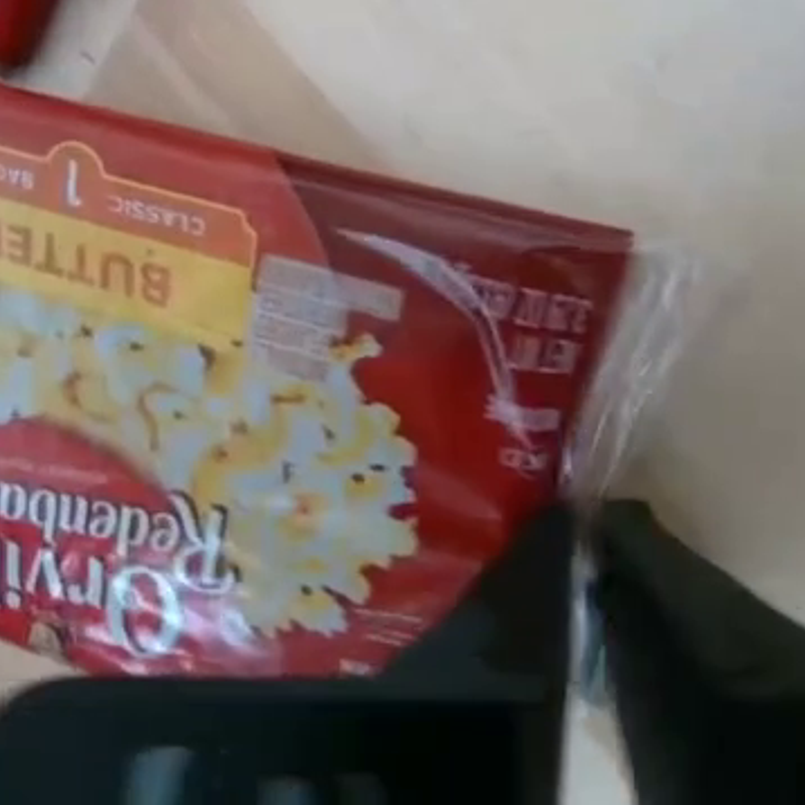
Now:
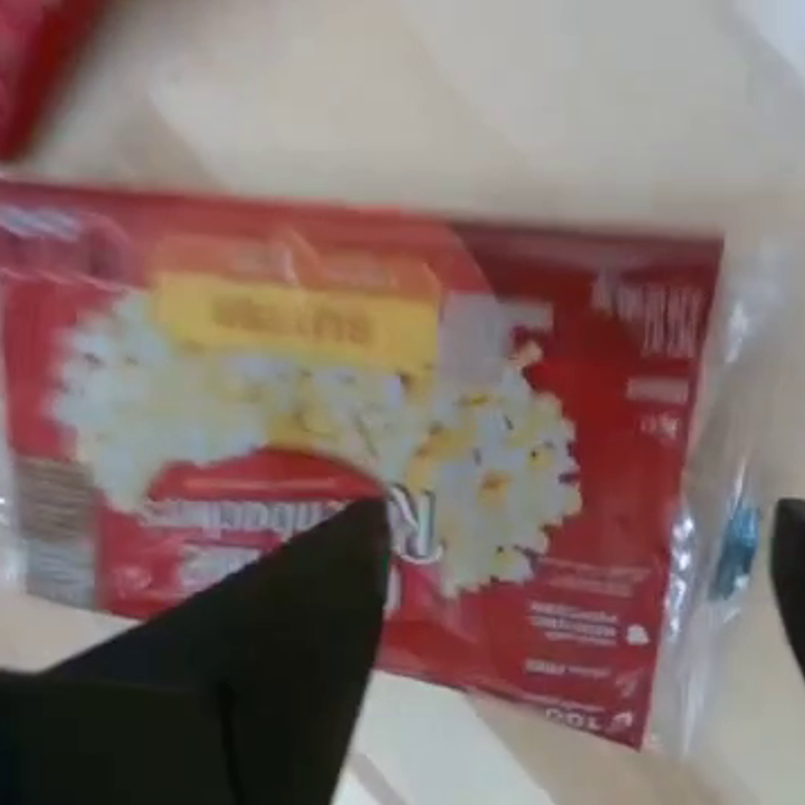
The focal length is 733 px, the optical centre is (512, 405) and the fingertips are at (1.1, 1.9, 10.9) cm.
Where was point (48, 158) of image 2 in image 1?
[38, 77]
